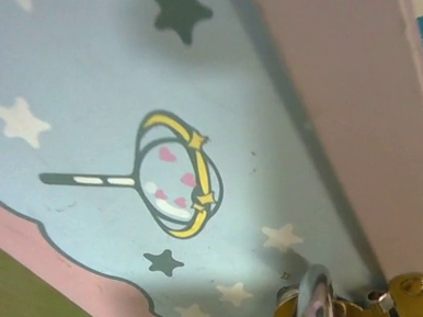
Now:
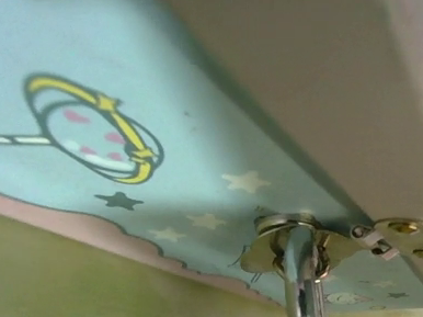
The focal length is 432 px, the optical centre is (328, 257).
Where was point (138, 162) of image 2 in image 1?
moved
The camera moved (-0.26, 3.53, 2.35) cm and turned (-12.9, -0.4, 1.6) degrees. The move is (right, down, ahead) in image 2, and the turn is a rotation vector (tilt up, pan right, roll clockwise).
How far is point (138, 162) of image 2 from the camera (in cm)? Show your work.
Match in image 1: it moved, so can't triangulate
Depth by eye ≈ 5.5 cm
